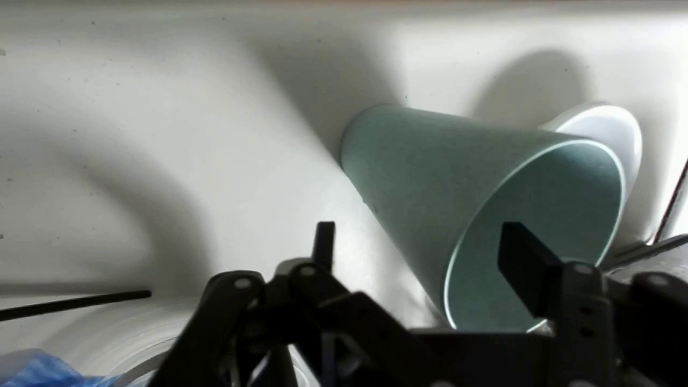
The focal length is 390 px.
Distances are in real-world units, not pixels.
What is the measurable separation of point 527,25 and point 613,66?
107 millimetres

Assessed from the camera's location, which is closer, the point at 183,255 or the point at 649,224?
the point at 183,255

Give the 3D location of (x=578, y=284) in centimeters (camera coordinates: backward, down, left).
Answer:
(-11.2, 2.5, -6.5)

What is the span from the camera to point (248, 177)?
0.233 metres

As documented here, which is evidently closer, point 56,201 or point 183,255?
point 56,201

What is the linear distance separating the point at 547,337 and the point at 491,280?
0.092 meters

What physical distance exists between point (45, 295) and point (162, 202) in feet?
0.258

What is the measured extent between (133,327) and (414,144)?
0.203 meters

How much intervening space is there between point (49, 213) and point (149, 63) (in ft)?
0.296

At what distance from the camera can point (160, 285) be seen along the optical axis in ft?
0.782

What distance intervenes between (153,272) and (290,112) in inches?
4.88

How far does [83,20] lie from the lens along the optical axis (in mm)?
172

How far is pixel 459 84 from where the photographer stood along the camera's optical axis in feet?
0.878

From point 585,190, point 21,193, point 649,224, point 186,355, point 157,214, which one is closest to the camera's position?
point 186,355

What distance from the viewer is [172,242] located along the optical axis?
0.230 meters

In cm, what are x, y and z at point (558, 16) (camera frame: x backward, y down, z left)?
(-27.8, -12.7, -14.9)

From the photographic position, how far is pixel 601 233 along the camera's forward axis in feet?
0.537

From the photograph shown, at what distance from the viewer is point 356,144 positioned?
0.225m

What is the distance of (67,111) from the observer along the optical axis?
0.181 m

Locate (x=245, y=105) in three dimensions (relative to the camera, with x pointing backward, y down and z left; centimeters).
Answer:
(-21.4, -5.0, 5.5)

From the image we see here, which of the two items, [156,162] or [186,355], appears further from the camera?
[156,162]

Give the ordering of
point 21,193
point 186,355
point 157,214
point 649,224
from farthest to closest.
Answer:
point 649,224, point 157,214, point 21,193, point 186,355

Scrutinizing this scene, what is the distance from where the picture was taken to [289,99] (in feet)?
0.734
